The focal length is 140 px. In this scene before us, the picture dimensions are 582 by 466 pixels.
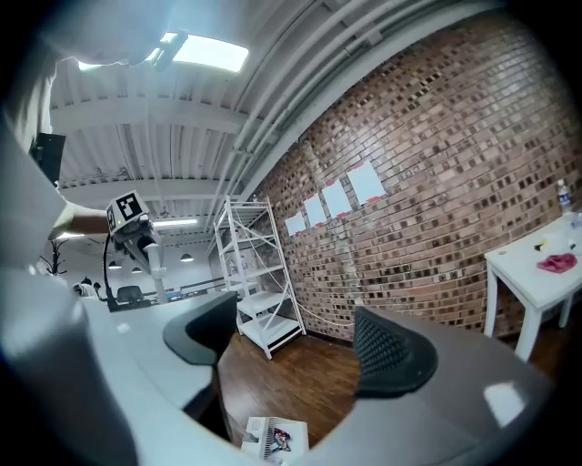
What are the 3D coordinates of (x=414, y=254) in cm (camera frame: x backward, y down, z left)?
(-73.8, 17.5, -83.0)

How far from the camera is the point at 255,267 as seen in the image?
2.563m

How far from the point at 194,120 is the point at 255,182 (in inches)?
52.87

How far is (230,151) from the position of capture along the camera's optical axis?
156.1 cm

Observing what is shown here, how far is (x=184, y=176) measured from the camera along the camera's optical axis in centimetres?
213.8

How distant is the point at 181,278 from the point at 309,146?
225.93 inches

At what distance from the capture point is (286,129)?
62.17 inches

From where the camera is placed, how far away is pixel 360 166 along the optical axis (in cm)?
97.2

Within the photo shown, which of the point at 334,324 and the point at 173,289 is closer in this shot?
the point at 334,324

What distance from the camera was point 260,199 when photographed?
2.193 meters

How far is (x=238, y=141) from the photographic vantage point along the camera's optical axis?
4.792 feet

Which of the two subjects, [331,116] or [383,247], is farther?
[331,116]

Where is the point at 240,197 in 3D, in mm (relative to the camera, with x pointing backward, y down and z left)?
(-2870, -665, 1103)

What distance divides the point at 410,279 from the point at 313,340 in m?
1.347

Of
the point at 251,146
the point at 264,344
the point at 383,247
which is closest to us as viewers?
the point at 383,247

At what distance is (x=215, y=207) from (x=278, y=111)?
2.695 metres

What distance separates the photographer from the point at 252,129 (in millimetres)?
1554

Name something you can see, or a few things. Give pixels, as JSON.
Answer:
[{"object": "dustpan", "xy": [274, 440]}]
